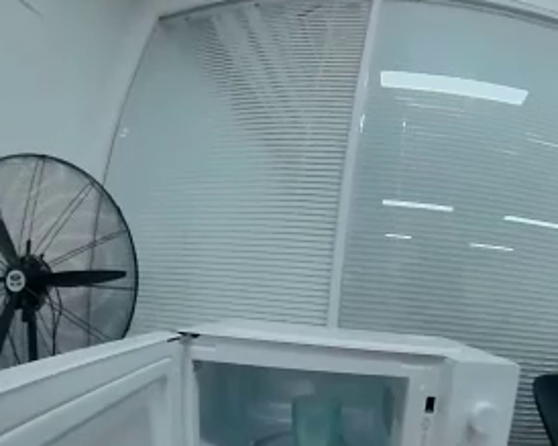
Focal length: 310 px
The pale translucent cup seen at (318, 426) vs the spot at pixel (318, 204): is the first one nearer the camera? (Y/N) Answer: Y.
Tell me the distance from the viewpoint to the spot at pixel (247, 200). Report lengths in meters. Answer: 1.179 m.
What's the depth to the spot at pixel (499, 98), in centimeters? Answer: 95.8 cm.
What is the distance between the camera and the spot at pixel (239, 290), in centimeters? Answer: 110.3 cm.
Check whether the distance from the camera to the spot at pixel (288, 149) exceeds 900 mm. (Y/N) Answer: Y.
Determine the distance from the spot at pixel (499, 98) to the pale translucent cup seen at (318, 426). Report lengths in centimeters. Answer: 121.1 cm.
